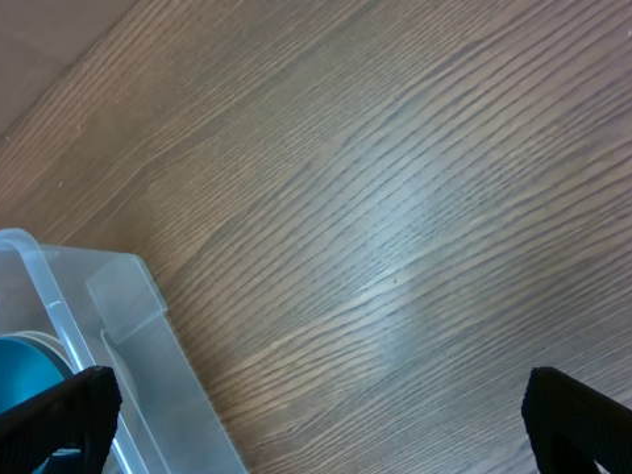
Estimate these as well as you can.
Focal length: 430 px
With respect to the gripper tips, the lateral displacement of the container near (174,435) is 14 cm left.
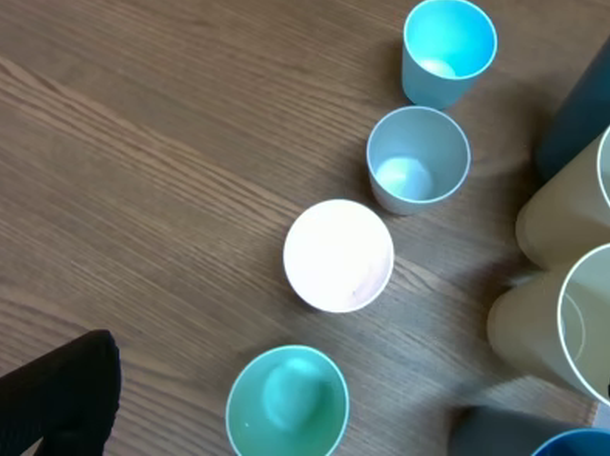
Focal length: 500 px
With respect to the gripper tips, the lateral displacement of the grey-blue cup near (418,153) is 4 cm right.
